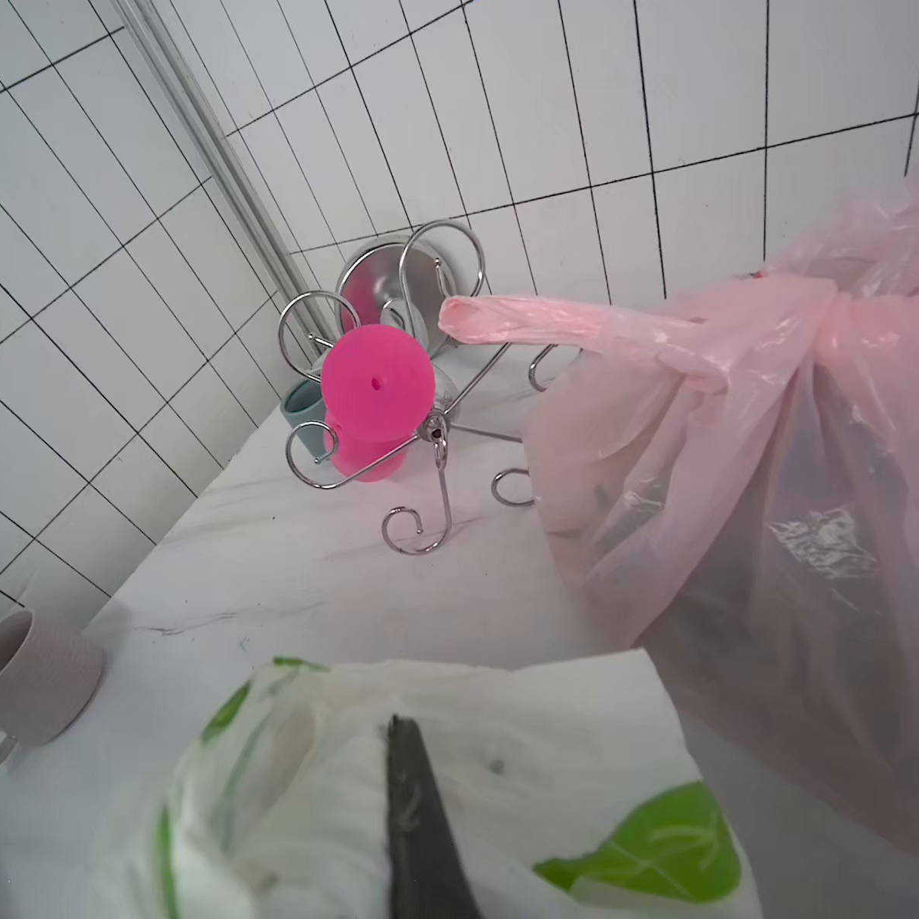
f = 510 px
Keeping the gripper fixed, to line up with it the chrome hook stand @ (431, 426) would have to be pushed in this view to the left.
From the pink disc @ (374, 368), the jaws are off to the right as seen in the photo.
